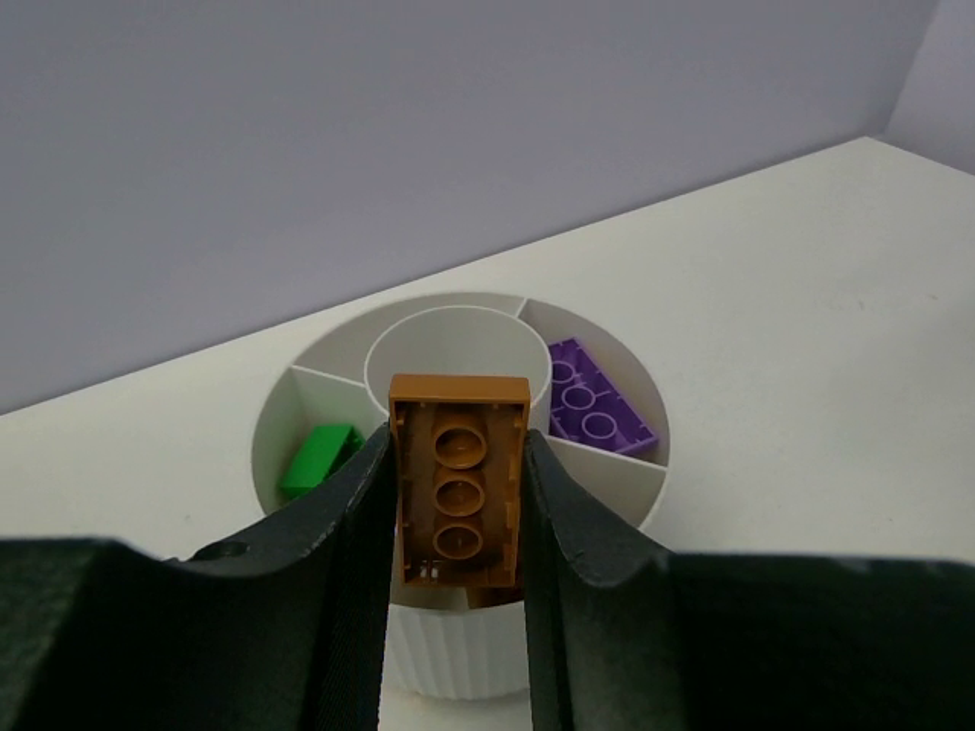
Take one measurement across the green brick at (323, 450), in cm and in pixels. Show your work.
Physical span ~ 3.6 cm
Opposite edges: (283, 491), (349, 425)
Span in pixels = sqrt((349 - 283)**2 + (491 - 425)**2) = 93 px
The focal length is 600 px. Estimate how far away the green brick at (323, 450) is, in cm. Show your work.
Distance from the camera = focal length * physical span / span in pixels = 600 * 3.6 / 93 = 23.2 cm
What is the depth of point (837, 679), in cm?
3.1
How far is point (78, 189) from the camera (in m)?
0.303
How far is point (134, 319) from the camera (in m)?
0.356
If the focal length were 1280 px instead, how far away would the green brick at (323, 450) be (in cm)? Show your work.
Distance from the camera = focal length * physical span / span in pixels = 1280 * 3.6 / 93 = 49.5 cm
